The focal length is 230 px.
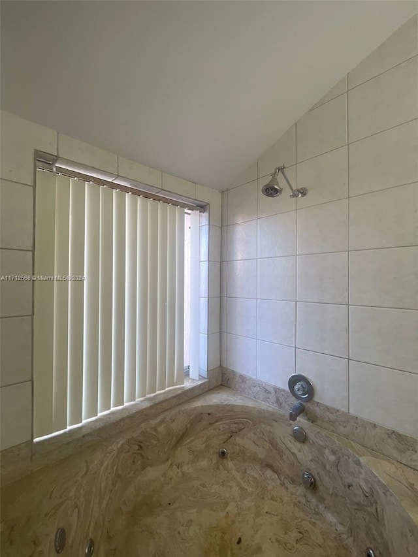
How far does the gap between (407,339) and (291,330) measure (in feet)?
1.67

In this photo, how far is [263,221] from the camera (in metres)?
1.48

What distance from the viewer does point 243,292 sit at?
1588 millimetres

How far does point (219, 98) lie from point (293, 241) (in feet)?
2.66

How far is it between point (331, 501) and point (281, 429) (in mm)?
342

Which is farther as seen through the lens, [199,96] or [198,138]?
[198,138]

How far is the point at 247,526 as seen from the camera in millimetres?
1104

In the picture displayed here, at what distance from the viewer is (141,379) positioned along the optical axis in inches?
54.7

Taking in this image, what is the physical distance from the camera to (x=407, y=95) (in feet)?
3.13

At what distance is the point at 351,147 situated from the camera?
1103 millimetres

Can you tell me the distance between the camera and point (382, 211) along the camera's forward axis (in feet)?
3.32

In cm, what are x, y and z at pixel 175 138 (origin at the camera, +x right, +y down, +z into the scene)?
(-18, -76, 123)

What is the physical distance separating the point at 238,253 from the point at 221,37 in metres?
1.07

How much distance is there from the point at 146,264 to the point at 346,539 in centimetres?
164

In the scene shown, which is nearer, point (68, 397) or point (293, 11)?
point (293, 11)

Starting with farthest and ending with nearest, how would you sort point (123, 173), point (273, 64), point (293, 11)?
point (123, 173) > point (273, 64) > point (293, 11)

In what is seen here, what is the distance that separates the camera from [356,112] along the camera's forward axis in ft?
3.59

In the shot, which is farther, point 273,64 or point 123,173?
point 123,173

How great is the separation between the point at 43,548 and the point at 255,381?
1.16 m

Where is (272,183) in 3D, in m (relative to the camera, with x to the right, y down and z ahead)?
(0.32, -0.48, 1.16)

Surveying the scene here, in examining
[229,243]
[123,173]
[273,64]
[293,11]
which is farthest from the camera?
[229,243]

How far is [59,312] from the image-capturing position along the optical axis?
1089mm

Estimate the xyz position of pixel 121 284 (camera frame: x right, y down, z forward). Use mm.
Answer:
(-494, 33, 1296)
